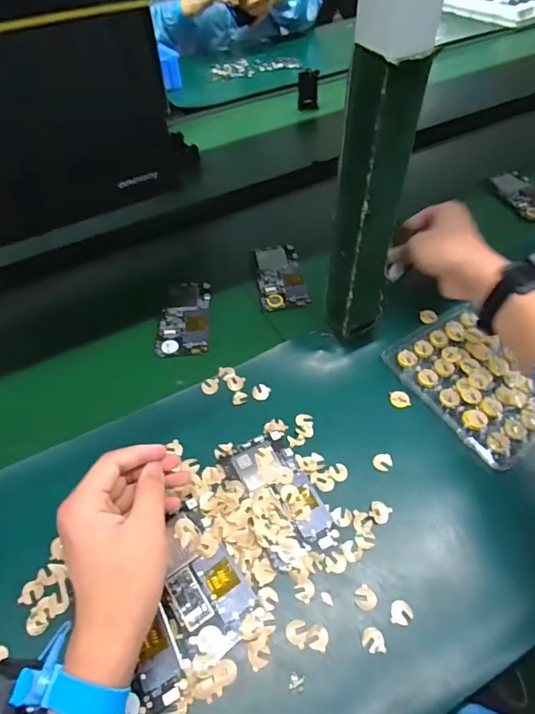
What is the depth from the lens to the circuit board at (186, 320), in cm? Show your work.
Edge pixels: (183, 283), (183, 355)
Real size parallel to the image plane ≈ 9.3 cm
Apparent size = 355 - 283 = 72 px
Focal length ≈ 460 px
Distance = focal length * real size / apparent size = 460 * 9.3 / 72 = 59.4 cm
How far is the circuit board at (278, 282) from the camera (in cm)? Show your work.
Edge pixels: (275, 246), (287, 309)
Real size parallel to the image plane ≈ 8.8 cm
Apparent size = sqrt((287 - 275)^2 + (309 - 246)^2) = 64 px
Distance = focal length * real size / apparent size = 460 * 8.8 / 64 = 63.3 cm
